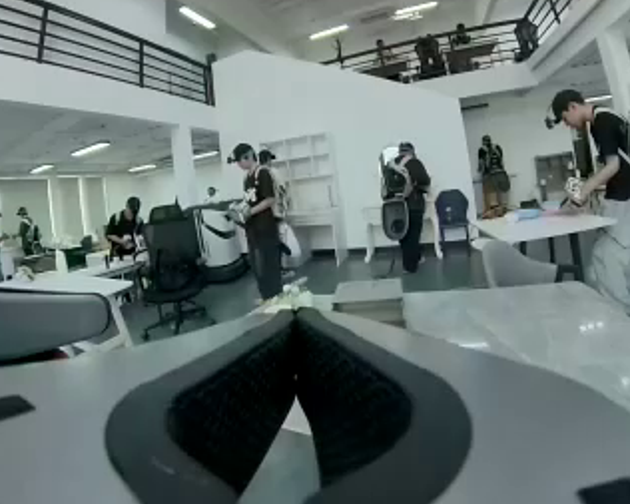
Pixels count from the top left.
Q: what is distance of the surface at x=292, y=301 to the camera
Give it in meters. Return JSON.
A: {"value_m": 1.14}
Q: How far does the box at x=365, y=295 sit from the surface at x=479, y=100? Give it in meters. Return JSON.
A: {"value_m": 5.79}
Q: Distance of the surface at x=158, y=70 from the lens? Give it in meters. Return JSON.
A: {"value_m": 3.67}
Q: Where along the depth axis is the box at x=365, y=295, counting from the camera? Give it in meters. Return JSON.
A: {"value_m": 1.08}
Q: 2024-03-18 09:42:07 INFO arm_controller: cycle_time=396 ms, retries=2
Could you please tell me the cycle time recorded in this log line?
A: The recorded cycle time is 396 ms.
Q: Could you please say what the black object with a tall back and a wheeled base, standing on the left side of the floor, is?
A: It is a black office swivel chair.
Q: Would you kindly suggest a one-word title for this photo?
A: Workspace
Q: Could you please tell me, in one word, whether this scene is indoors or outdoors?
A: Indoors
